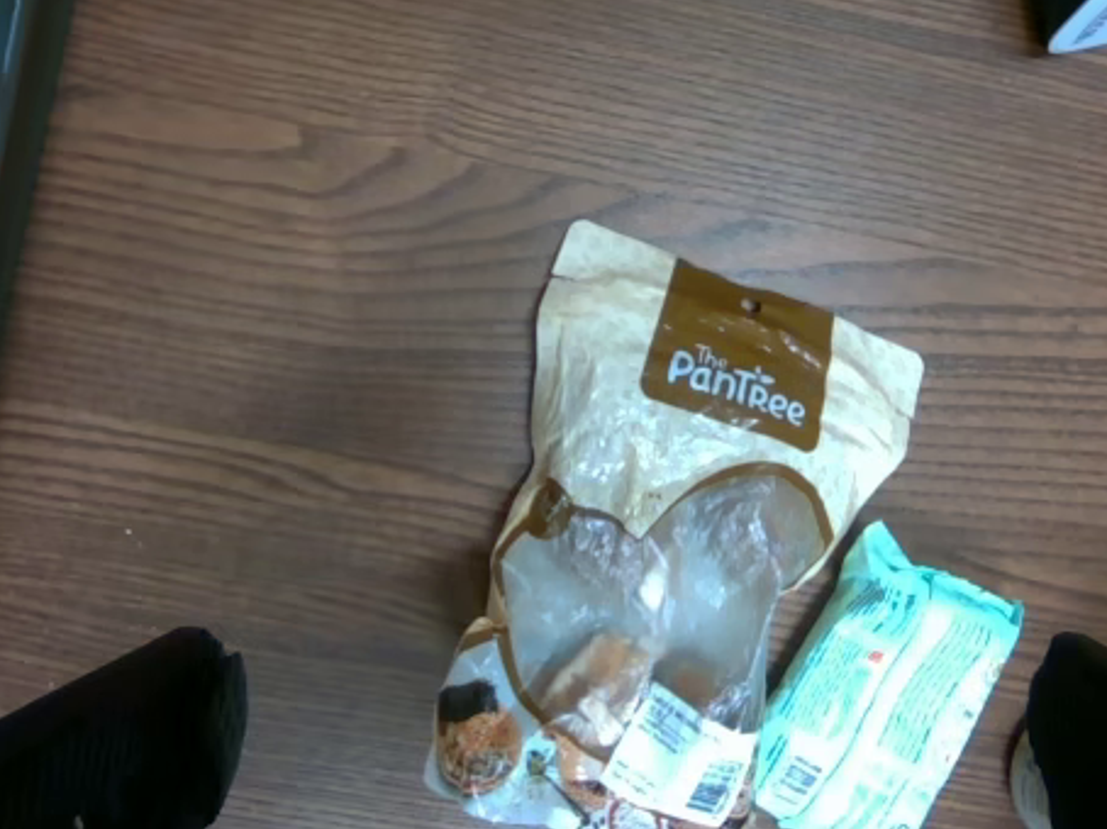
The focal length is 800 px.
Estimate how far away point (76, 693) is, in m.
0.07
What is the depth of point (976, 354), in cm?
33.0
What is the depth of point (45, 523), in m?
0.30
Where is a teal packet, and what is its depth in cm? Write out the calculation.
Pixel: (893, 674)
Edges: (796, 656), (962, 745)
Apparent span = √((962 − 796)² + (745 − 656)²) = 188 px
Physical span ≈ 7.4 cm
Depth = focal length × physical span ÷ apparent span = 800 × 7.4 ÷ 188 = 31.5 cm
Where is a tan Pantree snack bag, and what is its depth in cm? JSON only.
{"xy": [725, 403], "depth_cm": 28.5}
